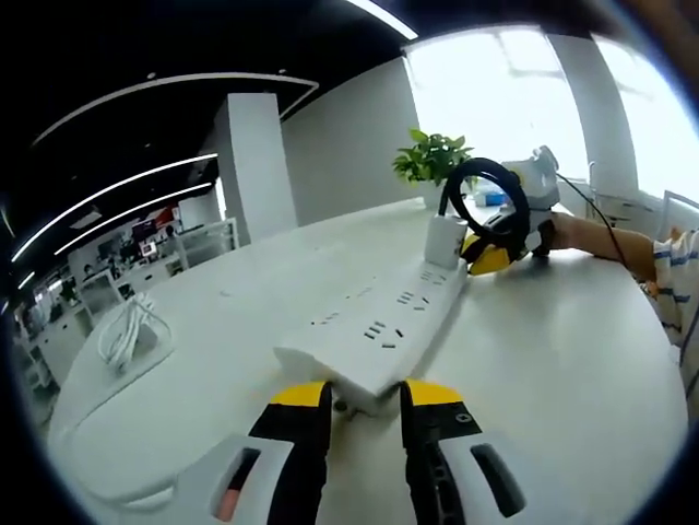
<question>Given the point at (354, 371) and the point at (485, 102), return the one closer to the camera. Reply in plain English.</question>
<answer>The nearer one is the point at (354, 371).</answer>
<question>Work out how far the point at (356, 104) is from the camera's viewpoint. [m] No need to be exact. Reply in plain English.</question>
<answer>I'd estimate 2.4 metres.</answer>
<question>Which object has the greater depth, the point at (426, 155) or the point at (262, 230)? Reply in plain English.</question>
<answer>Farther: the point at (262, 230)</answer>
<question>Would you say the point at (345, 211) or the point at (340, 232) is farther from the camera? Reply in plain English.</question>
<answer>The point at (345, 211) is more distant.</answer>
